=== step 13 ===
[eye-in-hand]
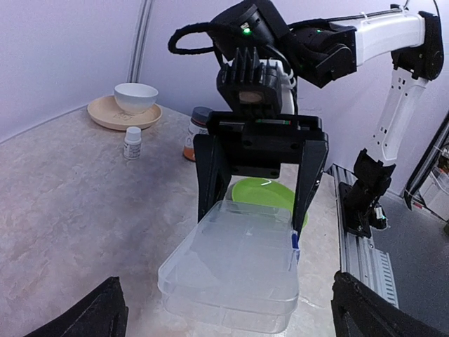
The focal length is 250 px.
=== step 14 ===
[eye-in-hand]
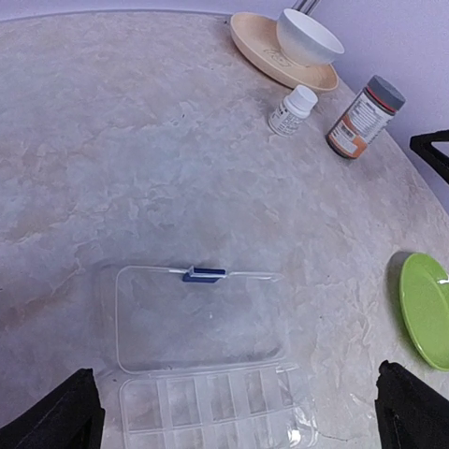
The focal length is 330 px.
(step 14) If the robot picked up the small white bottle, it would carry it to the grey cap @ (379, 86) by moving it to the right in the frame.
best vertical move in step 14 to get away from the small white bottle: down
